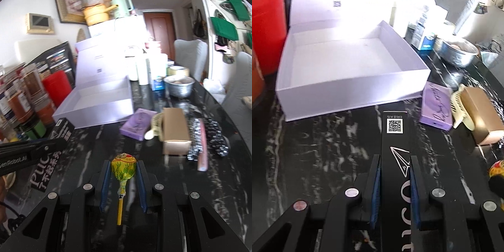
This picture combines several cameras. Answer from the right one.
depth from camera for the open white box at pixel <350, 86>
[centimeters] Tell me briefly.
It's 21.8 centimetres away.
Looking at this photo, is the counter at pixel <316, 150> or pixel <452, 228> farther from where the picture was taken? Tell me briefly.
I think the counter at pixel <316, 150>.
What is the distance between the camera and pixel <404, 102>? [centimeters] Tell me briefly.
Approximately 27.4 centimetres.
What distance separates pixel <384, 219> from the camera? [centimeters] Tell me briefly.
Maybe 9.2 centimetres.
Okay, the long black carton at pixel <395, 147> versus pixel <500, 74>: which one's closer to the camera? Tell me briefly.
That would be the long black carton at pixel <395, 147>.
